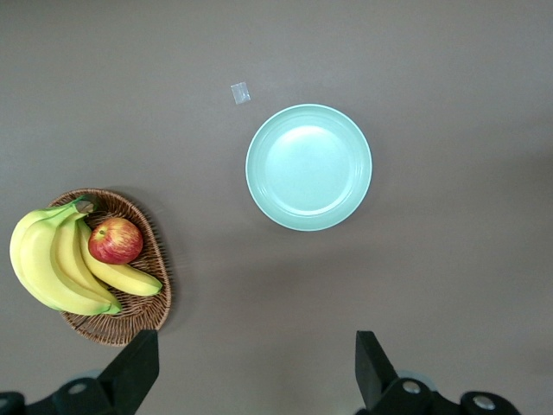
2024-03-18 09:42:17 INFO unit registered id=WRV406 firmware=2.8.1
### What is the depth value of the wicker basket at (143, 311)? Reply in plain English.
The camera is separated from the wicker basket at (143, 311) by 56.2 cm.

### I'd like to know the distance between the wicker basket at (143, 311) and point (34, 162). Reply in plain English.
The segment joining the wicker basket at (143, 311) and point (34, 162) has a length of 30.7 cm.

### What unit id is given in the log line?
WRV406

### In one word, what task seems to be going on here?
Grasping

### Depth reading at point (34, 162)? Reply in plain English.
The image puts point (34, 162) at a depth of 55.3 cm.

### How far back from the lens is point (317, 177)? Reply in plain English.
The depth at point (317, 177) is 54.2 cm.

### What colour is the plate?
Light turquoise

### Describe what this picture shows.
A wicker basket holding bananas and an apple sits on a plain grey surface near an empty round plate, with two black gripper fingers at the bottom edge.

